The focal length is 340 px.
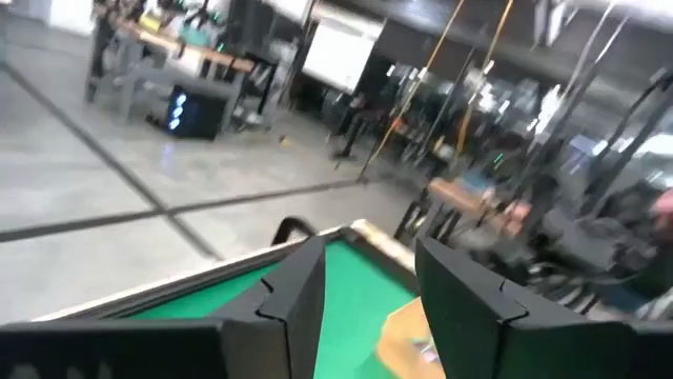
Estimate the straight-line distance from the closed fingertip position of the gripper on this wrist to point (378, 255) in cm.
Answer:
74.9

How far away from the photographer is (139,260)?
1.666 meters

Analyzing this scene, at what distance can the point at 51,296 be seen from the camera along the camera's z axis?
1.317 meters

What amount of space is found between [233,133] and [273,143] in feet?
1.675

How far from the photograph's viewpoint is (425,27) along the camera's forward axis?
4491 millimetres

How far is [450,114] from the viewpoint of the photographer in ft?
14.488

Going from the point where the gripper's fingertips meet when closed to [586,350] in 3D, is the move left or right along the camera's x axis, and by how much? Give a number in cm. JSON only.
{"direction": "right", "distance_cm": 2.0}

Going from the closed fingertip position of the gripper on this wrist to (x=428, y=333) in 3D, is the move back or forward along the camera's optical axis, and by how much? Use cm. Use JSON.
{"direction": "forward", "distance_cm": 53.1}

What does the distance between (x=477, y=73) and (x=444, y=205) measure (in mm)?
2903

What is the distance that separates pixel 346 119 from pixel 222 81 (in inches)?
91.77

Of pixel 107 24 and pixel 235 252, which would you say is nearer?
pixel 235 252

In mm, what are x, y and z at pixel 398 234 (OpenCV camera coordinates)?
(476, 339, 2803)

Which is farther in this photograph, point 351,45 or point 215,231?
point 351,45

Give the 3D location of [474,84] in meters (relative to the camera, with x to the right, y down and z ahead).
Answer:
(1.701, -1.364, 4.287)

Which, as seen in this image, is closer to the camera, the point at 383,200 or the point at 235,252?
the point at 235,252

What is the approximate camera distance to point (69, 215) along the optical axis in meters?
1.751

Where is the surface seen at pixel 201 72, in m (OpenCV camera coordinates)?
(-1.476, -1.285, 3.611)

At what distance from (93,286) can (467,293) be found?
1.771 meters

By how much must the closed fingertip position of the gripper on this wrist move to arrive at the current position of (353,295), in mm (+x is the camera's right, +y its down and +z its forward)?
(17, 181, 558)

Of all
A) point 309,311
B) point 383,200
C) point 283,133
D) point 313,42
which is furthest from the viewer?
point 313,42

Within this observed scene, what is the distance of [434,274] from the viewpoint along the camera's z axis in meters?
0.089

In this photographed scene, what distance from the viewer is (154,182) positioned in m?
2.368

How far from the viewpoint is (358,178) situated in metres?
4.354

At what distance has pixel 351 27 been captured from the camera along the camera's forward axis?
5.098 metres

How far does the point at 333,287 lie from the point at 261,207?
2084 millimetres

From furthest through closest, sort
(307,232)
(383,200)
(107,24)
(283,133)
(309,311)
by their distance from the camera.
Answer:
1. (283,133)
2. (383,200)
3. (107,24)
4. (307,232)
5. (309,311)

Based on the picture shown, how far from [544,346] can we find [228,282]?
0.562 meters
